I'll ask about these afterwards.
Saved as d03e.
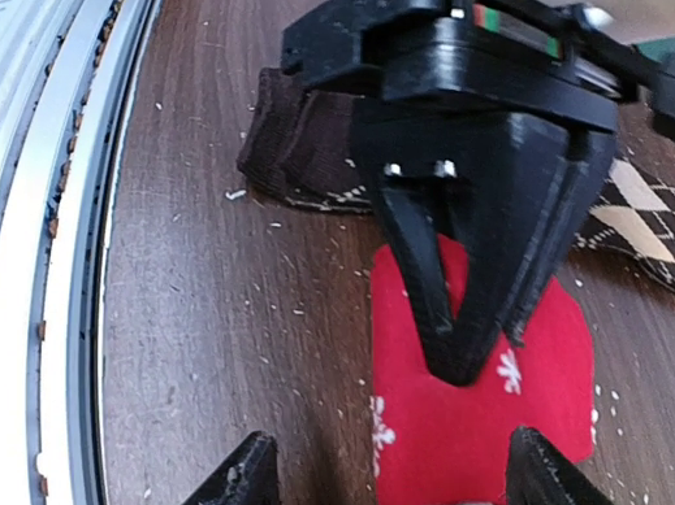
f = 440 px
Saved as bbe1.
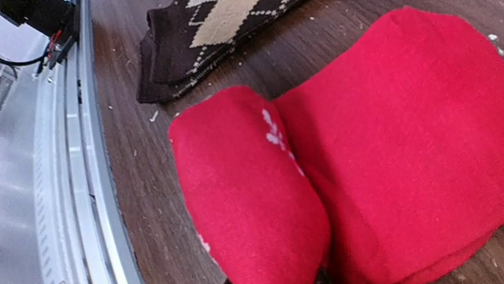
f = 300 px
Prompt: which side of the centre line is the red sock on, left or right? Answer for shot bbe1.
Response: Right

